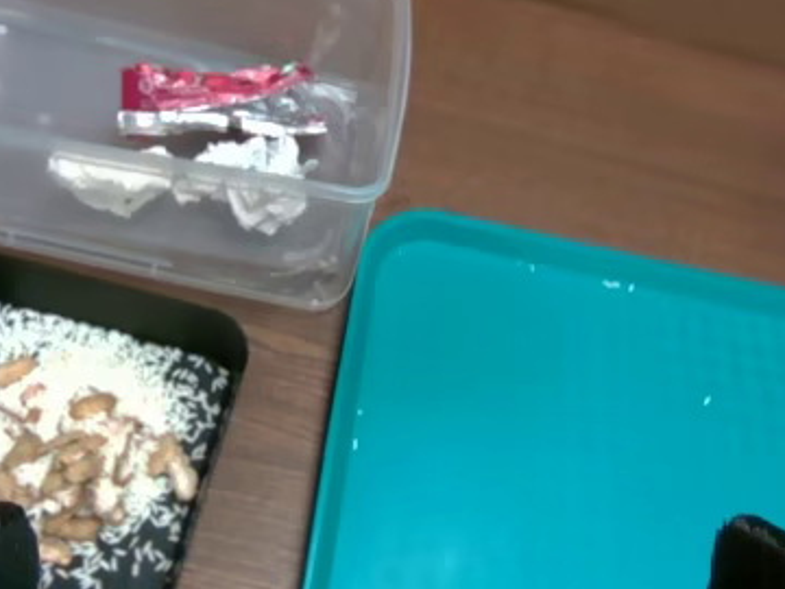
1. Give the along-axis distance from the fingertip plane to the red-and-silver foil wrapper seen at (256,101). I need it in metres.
About 0.381 m along the axis.
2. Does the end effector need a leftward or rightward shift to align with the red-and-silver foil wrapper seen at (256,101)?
The answer is left.
